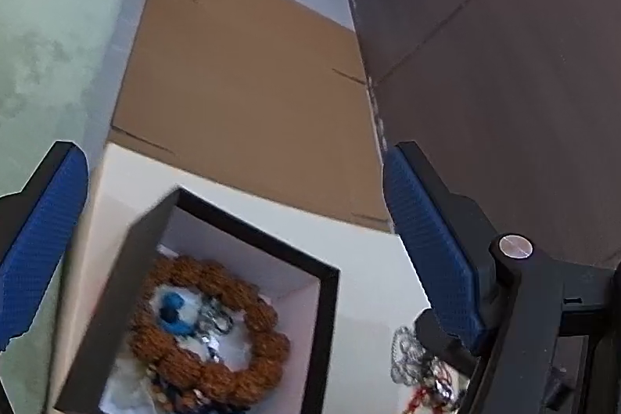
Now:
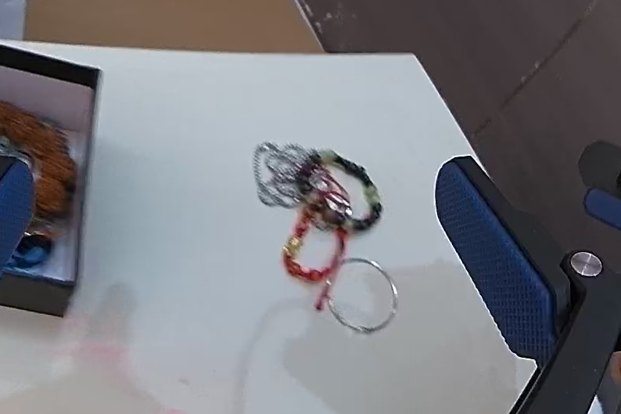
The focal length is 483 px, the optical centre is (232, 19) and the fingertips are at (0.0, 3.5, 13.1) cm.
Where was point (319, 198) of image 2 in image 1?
[432, 381]
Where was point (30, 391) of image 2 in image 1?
out of view
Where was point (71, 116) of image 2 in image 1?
[280, 290]
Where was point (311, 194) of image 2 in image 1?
[428, 377]
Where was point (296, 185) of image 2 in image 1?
[418, 367]
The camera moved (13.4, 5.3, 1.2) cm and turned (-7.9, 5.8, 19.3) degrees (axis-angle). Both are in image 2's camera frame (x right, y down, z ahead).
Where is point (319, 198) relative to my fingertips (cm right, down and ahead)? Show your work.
Match in image 1: (432, 381)
Lens distortion: too large to triangulate
Estimated depth ≈ 28.7 cm
Right of the camera ≈ 5.5 cm
Down from the camera ≈ 11.3 cm
From the fingertips = (right, down, depth) − fingertips = (5.5, 11.3, 28.7) − (0.0, 3.5, 13.1) = (5.5, 7.8, 15.6) cm
Between the fingers? no
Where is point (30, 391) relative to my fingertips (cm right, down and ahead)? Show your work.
Match in image 1: out of view, so can't triangulate
Estimated depth ≈ 15.3 cm
Right of the camera ≈ -9.0 cm
Down from the camera ≈ 16.6 cm
From the fingertips = (right, down, depth) − fingertips = (-9.0, 16.6, 15.3) − (0.0, 3.5, 13.1) = (-9.0, 13.1, 2.2) cm
Between the fingers? no
